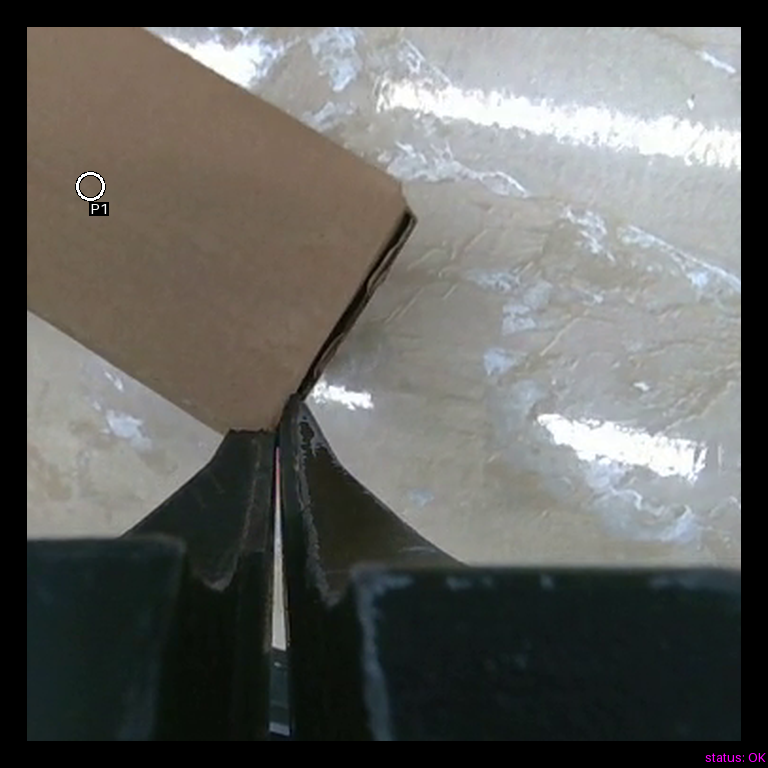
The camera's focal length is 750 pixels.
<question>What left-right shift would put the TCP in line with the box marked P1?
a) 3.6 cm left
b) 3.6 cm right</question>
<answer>a</answer>
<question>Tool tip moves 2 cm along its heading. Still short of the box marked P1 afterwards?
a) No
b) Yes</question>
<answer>b</answer>
